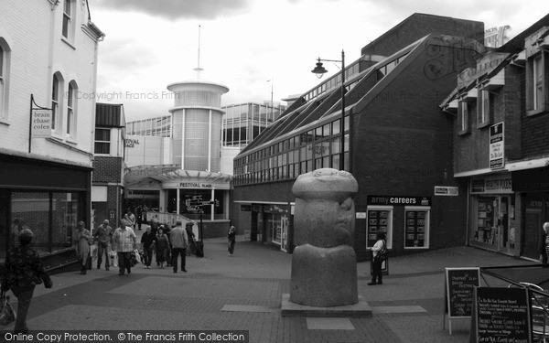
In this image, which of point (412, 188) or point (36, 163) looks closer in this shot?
point (36, 163)

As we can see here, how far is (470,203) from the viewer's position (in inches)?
939

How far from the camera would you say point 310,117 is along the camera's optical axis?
30.1 m

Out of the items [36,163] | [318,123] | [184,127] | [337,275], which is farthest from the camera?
[184,127]

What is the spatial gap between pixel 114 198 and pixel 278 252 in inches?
378

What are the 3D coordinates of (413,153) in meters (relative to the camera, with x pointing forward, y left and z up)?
(23.95, -6.00, 0.79)

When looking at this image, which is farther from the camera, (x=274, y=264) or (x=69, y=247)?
(x=274, y=264)

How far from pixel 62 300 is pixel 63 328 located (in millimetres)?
2871

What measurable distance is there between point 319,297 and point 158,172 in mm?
32831

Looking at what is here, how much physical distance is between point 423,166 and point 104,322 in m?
17.5

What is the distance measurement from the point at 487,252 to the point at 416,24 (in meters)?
15.1

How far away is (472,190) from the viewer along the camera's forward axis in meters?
23.5

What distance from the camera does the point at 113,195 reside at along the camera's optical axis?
101ft

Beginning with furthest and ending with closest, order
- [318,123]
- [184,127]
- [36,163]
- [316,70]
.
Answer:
[184,127] → [318,123] → [316,70] → [36,163]

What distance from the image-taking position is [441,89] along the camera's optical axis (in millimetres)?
24531

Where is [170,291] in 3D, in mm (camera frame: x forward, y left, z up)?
(13195, 2474, -2856)

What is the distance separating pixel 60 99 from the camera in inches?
663

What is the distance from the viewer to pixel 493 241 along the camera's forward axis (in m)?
21.2

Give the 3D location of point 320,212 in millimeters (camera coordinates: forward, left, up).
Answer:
(10516, -877, -782)

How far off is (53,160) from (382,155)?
13.6 metres

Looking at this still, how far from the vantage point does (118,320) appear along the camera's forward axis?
952 cm

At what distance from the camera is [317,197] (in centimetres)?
1059

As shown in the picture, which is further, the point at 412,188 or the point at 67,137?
the point at 412,188
